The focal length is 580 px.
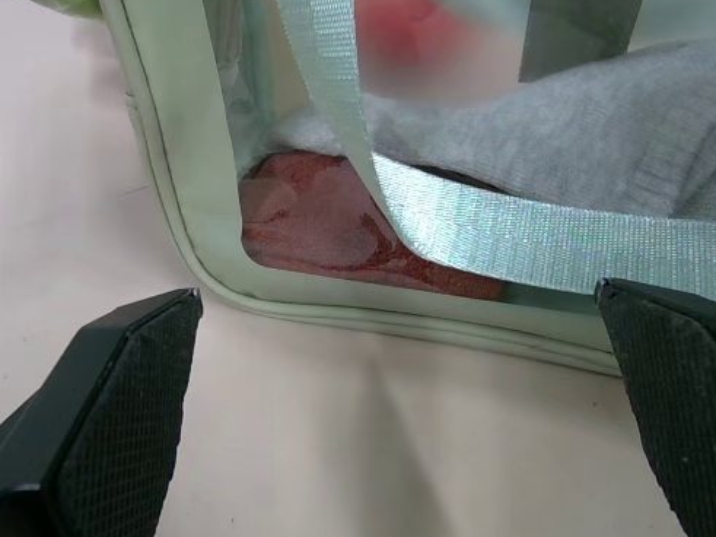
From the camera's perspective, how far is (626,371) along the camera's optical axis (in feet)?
0.306

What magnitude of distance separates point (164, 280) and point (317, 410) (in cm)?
8.3

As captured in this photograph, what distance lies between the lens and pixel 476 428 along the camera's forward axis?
163 millimetres

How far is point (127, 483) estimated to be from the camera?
0.069 m

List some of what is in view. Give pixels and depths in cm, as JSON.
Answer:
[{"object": "pale green strap handle", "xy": [365, 140], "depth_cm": 13.2}]

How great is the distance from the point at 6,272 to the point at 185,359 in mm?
172

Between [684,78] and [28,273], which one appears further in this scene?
[28,273]

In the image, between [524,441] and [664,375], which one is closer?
[664,375]

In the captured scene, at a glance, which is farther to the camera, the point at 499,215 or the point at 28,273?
the point at 28,273

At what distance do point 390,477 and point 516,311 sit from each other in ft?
0.204

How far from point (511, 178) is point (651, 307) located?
0.081 metres

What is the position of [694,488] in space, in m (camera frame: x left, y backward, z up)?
(-0.044, -0.074, -0.029)

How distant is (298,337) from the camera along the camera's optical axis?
191mm

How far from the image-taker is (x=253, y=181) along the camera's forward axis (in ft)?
0.649

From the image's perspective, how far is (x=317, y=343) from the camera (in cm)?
18.9

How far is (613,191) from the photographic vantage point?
157mm

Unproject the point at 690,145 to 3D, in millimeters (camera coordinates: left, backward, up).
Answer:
(-87, -150, 32)

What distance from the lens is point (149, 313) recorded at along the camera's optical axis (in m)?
0.083
